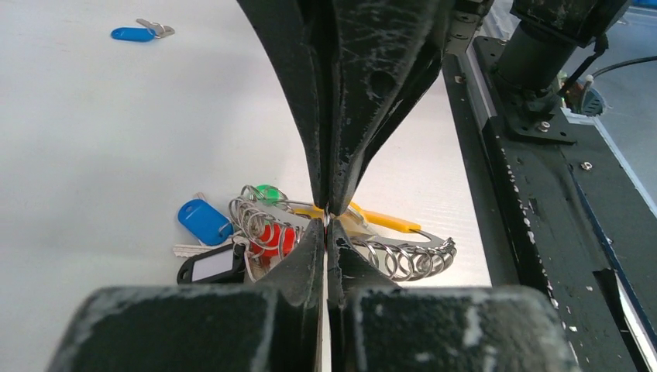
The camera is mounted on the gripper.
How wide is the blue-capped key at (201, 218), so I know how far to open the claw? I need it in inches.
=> 0.8
